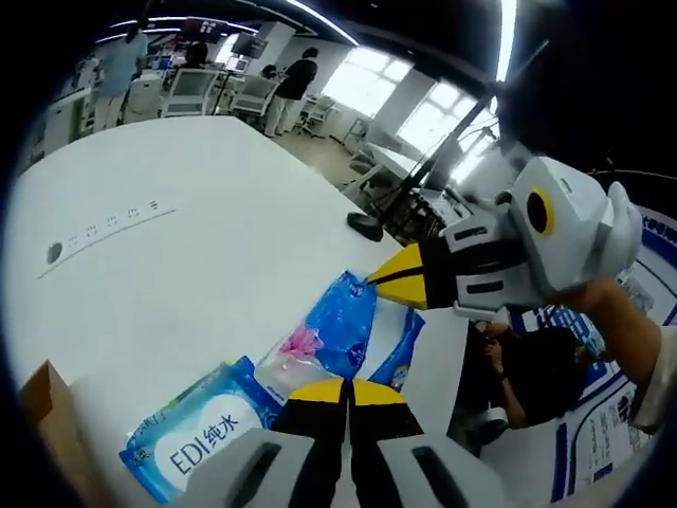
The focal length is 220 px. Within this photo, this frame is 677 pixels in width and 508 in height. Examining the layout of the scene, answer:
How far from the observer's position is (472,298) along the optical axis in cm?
13.2

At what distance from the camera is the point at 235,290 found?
0.848 ft

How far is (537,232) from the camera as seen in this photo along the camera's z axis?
0.092 m

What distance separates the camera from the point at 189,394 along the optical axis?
0.430 ft

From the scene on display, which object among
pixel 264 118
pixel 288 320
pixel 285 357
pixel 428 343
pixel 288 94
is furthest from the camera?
pixel 264 118

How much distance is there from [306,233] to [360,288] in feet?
0.903

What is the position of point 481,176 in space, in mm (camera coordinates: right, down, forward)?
(2188, -1650, 2939)

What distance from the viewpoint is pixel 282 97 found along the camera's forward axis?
215.5 centimetres

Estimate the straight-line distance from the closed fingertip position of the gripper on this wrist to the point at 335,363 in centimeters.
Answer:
0.6

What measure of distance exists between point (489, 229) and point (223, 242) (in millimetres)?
329

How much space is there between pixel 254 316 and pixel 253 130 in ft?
2.502

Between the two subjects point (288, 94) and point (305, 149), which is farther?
point (305, 149)

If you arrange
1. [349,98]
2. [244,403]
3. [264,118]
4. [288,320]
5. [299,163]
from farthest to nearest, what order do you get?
[349,98], [264,118], [299,163], [288,320], [244,403]

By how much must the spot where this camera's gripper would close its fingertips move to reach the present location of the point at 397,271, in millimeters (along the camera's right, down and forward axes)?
(38, -54, 39)

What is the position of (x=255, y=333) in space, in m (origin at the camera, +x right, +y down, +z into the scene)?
(-0.109, 0.067, 0.238)

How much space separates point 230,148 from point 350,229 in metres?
0.420

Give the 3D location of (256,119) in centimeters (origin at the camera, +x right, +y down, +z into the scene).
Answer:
(-129.4, -219.2, 234.2)

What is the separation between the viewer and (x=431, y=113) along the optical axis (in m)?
3.119

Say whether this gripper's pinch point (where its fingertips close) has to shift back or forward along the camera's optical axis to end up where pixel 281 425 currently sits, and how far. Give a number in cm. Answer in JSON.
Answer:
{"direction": "back", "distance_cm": 6.6}

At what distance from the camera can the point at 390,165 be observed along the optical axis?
67.80 inches

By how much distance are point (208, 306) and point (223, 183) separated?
11.35 inches

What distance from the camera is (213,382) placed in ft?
0.493

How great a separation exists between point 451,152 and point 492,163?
3225 millimetres

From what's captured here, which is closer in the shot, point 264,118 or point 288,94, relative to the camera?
point 288,94

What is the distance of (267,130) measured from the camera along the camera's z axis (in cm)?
252.8

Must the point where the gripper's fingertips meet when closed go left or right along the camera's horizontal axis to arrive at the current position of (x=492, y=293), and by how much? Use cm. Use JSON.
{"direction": "right", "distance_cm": 9.7}
